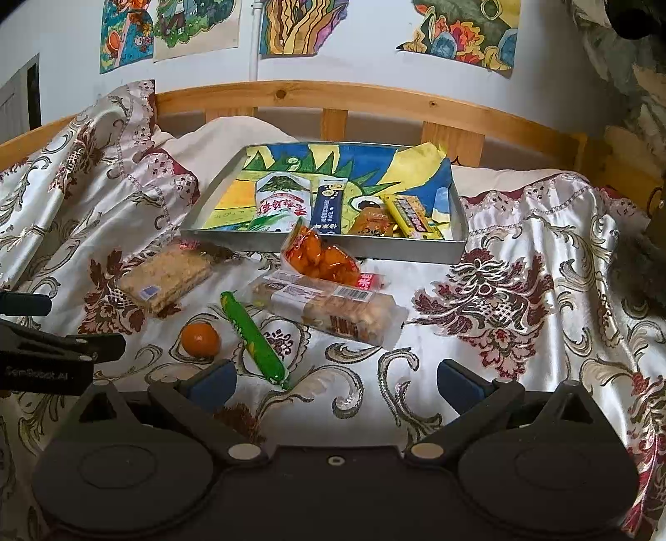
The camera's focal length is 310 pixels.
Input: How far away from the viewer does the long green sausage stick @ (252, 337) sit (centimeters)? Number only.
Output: 24.2
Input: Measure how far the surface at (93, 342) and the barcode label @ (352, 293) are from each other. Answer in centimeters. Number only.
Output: 19.7
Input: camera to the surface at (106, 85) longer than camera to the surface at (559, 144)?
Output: Yes
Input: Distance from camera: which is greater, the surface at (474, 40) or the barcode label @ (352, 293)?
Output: surface at (474, 40)
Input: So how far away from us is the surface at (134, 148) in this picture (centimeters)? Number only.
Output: 44.1
